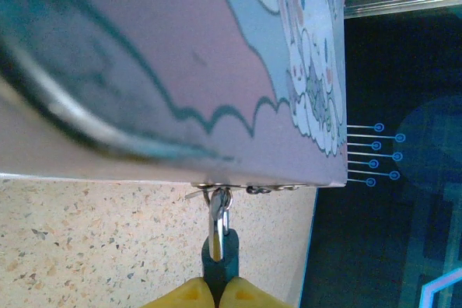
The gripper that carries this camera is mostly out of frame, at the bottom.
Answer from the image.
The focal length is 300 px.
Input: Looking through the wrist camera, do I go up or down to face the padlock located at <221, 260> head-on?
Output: For the fingers to point right at the padlock located at <221, 260>, the wrist-cam view says move up.
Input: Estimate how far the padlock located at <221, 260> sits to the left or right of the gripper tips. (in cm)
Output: The sideways correction needed to align the end effector with the padlock located at <221, 260> is 0.1 centimeters to the right.
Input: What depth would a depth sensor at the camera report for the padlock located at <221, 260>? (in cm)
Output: Seen from the camera, the padlock located at <221, 260> lies at a depth of 8.6 centimeters.
